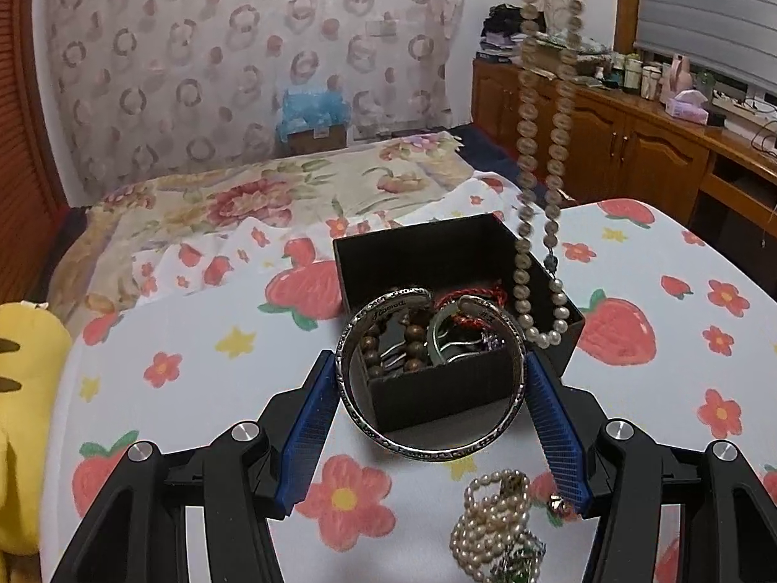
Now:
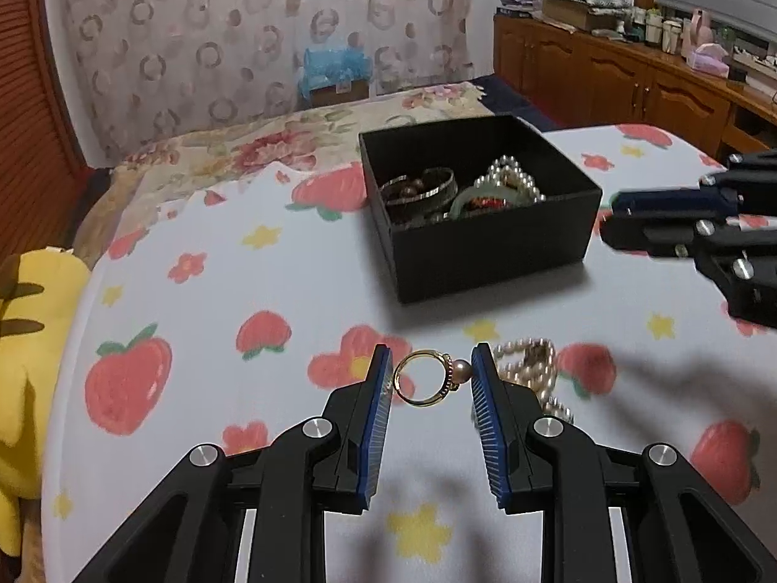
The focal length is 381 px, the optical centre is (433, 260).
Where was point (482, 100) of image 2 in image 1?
[459, 152]
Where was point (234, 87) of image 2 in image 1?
[213, 127]
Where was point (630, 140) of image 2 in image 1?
[612, 221]
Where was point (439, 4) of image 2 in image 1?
[419, 49]
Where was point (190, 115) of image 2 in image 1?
[168, 153]
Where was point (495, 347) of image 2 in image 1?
[472, 480]
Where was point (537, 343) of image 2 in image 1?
[513, 476]
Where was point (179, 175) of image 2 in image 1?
[154, 222]
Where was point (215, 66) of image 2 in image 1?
[194, 104]
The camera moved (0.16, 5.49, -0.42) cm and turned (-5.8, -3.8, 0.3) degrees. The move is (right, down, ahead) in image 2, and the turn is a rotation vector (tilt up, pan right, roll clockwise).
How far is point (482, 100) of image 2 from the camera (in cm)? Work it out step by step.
Match in image 1: (459, 152)
Lens distortion: too large to triangulate
Estimated depth ≈ 129.5 cm
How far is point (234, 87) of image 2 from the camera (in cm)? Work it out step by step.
Match in image 1: (213, 127)
Lens distortion: too large to triangulate
Estimated depth ≈ 166.3 cm
